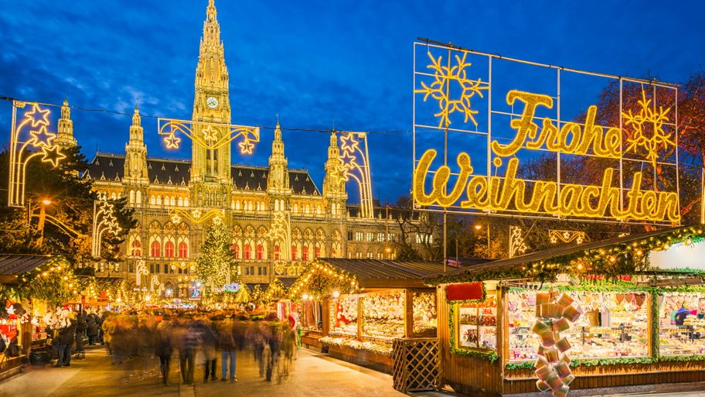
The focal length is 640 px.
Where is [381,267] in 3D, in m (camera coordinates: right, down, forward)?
(0.85, 2.01, 18.66)

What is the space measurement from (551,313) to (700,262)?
3.69m

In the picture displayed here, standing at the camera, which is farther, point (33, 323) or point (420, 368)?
point (33, 323)

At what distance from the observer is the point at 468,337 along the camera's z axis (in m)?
12.6

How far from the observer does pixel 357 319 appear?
66.4 ft

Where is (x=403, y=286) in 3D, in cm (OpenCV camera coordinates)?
(122, 212, 1537)

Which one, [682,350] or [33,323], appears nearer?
[682,350]

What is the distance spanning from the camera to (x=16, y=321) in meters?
17.4

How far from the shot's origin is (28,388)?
13925 millimetres

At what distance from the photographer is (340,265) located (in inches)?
749

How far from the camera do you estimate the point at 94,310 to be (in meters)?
39.9

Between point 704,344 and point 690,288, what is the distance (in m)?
1.25

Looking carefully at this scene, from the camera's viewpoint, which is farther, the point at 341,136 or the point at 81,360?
the point at 81,360

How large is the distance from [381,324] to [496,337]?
285 inches

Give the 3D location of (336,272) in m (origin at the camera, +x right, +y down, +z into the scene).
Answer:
(-0.46, 2.13, 18.51)

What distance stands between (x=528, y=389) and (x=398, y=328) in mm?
6100

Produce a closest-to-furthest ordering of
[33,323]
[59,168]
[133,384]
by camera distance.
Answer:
[133,384] < [33,323] < [59,168]

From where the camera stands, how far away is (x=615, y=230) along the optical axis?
2996cm

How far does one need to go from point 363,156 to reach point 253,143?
292 centimetres

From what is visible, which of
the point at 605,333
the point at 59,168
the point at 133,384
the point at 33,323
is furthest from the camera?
the point at 59,168

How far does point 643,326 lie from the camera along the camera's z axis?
41.3 feet

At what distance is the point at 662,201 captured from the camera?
17382mm

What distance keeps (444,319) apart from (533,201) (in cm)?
415
